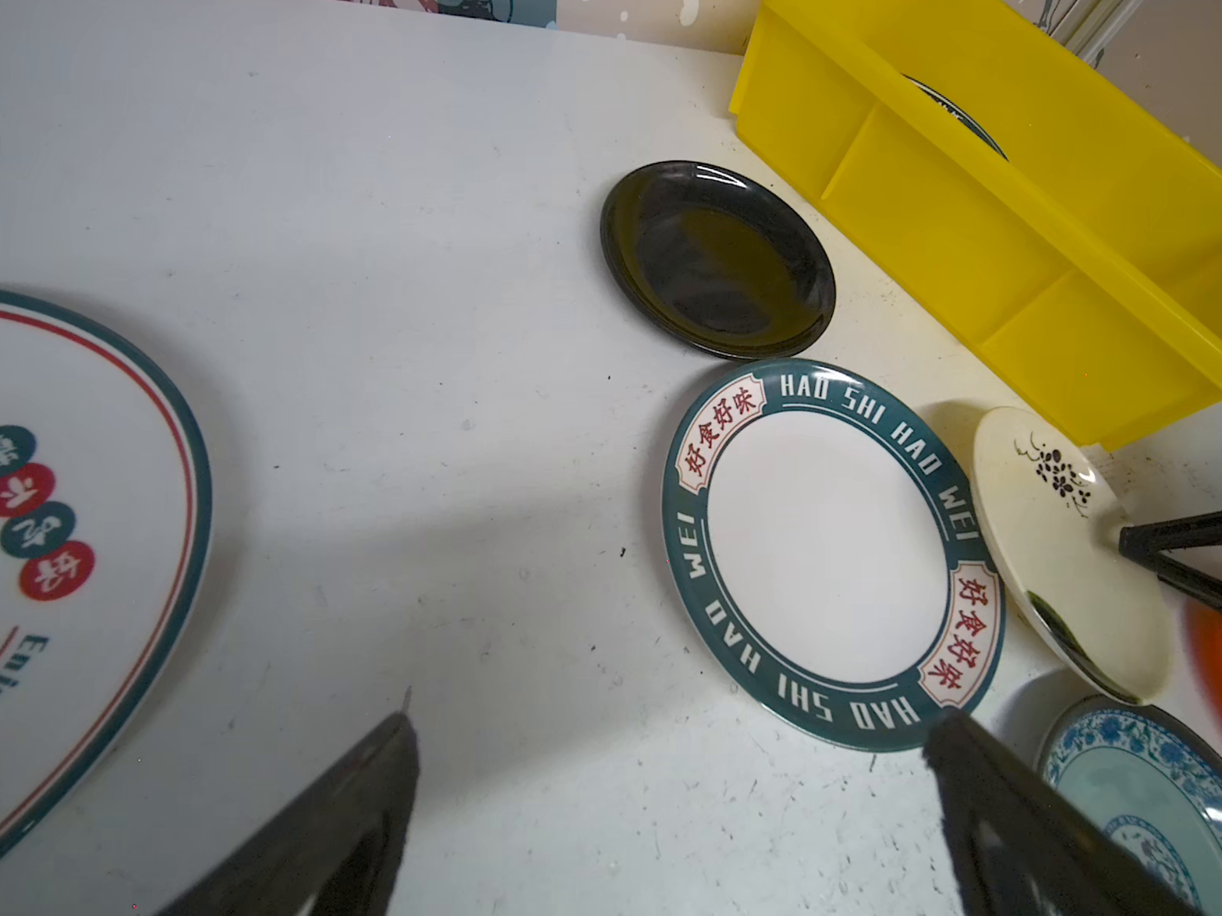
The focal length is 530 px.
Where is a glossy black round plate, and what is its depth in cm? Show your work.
Location: (714, 255)
Opposite edges: (607, 199), (828, 321)
Apparent span = √((828 - 607)² + (321 - 199)²) = 252 px
Actual span ≈ 14.7 cm
Depth = focal length · actual span / apparent span = 530 · 14.7 / 252 = 30.9 cm
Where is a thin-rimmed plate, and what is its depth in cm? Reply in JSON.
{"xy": [70, 501], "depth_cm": 17.9}
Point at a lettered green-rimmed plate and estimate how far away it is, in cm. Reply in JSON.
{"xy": [834, 573], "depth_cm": 26.0}
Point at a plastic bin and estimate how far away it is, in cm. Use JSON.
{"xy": [1089, 255], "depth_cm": 28.8}
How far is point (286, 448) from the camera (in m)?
0.213
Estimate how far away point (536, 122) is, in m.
0.351
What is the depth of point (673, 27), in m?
0.454
